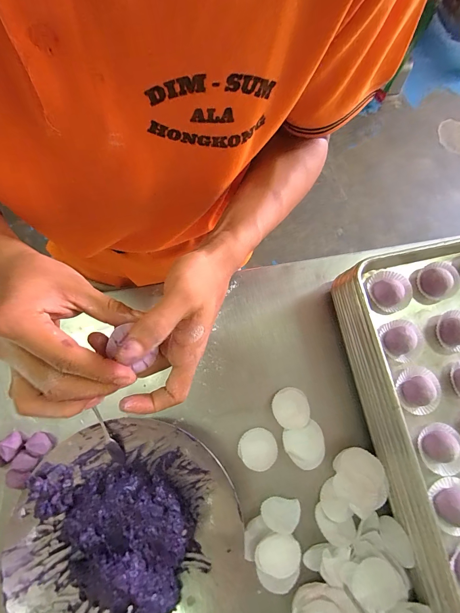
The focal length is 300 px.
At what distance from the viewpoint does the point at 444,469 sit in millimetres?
372

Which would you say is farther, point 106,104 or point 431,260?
point 431,260

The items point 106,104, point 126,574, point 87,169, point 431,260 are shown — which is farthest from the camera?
point 431,260

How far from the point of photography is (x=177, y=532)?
1.341ft

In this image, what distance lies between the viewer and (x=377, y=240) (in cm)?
148.9

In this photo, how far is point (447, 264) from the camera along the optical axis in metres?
0.430

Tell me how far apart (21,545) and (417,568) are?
21.34 inches

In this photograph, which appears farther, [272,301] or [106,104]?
[272,301]

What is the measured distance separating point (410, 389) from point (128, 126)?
0.438 m

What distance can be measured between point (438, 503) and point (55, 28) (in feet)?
1.853

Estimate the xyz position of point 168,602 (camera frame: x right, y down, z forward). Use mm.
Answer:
(-82, 396, 394)

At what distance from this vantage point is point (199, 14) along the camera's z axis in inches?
6.32

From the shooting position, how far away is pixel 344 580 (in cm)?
40.8

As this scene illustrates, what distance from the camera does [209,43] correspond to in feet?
0.575

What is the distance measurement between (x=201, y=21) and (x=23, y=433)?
584mm

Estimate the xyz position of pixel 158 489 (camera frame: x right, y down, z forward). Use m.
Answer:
(-0.103, 0.264, 0.427)

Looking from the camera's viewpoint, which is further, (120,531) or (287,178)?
(120,531)

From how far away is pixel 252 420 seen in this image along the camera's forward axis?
0.476 m

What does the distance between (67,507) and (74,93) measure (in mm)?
501

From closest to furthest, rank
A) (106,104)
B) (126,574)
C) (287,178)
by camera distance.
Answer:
(106,104) → (287,178) → (126,574)

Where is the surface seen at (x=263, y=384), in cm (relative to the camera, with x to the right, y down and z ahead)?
(5.6, 13.1, 49.4)

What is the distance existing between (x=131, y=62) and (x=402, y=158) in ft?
6.056

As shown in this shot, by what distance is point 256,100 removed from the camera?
0.219 meters
